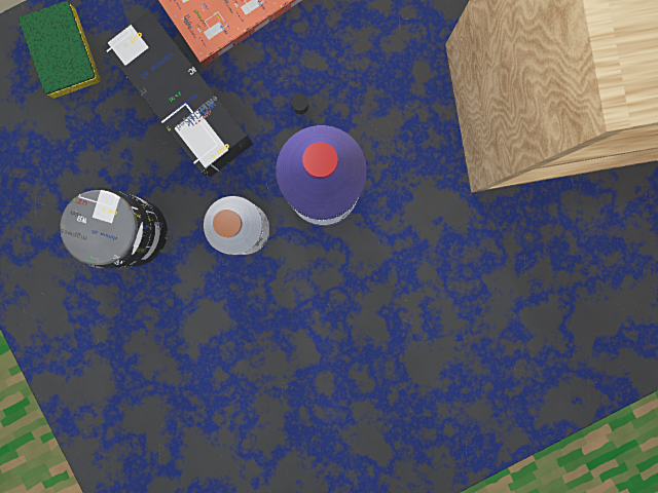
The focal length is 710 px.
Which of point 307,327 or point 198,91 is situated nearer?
point 198,91

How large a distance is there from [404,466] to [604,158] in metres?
0.470

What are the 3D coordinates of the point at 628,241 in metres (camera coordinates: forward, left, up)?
(0.915, -0.388, 0.006)

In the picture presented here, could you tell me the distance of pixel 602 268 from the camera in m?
0.915

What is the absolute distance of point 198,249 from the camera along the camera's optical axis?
91.6cm

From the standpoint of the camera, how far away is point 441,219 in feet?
3.006

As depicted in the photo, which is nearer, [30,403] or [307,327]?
[307,327]

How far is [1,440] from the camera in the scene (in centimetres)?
159.0

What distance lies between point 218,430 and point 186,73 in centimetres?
45.2

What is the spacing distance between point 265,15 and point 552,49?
0.459 meters

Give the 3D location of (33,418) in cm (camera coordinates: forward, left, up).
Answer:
(159.0, 66.4, -38.7)

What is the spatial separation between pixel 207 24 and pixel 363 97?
0.718ft

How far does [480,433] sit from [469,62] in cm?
46.6

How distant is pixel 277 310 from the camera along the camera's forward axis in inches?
36.03

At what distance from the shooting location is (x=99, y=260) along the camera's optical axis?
770 mm

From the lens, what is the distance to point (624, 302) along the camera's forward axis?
914 mm

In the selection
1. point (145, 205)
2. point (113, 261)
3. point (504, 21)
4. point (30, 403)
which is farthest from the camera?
point (30, 403)

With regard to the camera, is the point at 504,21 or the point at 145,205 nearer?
the point at 504,21

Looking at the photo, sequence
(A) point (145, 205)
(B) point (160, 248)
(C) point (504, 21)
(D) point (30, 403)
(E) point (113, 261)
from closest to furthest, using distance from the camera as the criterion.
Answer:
1. (C) point (504, 21)
2. (E) point (113, 261)
3. (A) point (145, 205)
4. (B) point (160, 248)
5. (D) point (30, 403)

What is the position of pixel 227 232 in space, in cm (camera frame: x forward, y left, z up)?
(76.0, 10.9, 1.5)

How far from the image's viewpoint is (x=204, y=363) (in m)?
0.914

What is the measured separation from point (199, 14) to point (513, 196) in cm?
46.4

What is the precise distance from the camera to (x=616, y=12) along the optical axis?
1.541ft
